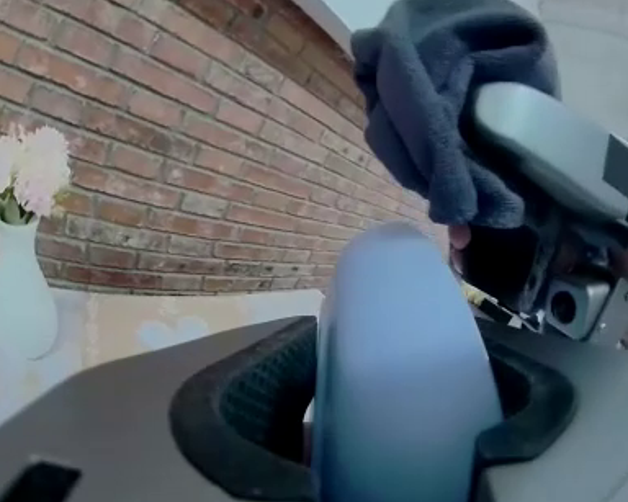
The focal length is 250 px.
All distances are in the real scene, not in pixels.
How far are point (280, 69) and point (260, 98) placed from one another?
0.093 metres

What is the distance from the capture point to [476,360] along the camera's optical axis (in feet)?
0.198

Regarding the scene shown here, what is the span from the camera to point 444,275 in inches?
3.18

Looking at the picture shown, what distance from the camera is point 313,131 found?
69.6 centimetres

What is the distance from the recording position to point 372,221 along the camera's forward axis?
1.139 m

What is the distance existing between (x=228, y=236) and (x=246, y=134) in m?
0.299

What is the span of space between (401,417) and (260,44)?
2.259 feet

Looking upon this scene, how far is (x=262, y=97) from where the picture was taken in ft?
1.833

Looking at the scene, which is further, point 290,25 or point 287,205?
point 287,205

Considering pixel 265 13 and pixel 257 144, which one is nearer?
pixel 265 13

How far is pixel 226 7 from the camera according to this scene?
1.265 feet

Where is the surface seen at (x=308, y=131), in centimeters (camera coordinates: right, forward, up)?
(-2.8, 68.7, 35.1)

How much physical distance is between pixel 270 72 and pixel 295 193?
0.373 metres

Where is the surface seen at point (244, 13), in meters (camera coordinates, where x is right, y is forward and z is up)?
(-0.193, 0.410, 0.514)

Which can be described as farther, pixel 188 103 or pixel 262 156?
pixel 262 156

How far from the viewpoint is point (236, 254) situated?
0.800 metres

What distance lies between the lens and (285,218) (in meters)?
0.831
